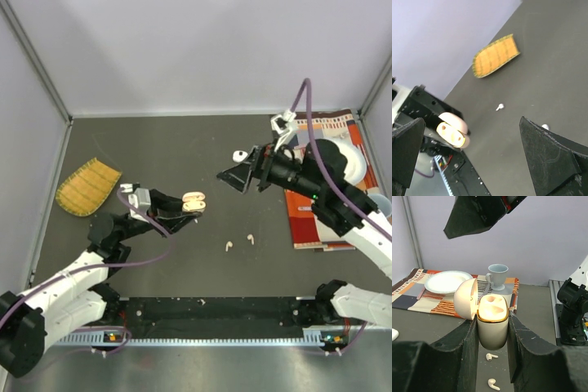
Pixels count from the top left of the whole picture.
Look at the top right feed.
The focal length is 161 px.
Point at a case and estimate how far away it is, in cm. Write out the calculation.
Pixel: (496, 56)
Endpoints: (472, 70), (515, 42)
Apparent size = sqrt((515 - 472)^2 + (70 - 42)^2) = 51 px
Real size ≈ 21.3 cm
Depth = focal length * real size / apparent size = 161 * 21.3 / 51 = 67.2 cm
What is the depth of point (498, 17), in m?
0.81
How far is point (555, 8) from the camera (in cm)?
62.6
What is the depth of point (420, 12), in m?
0.63
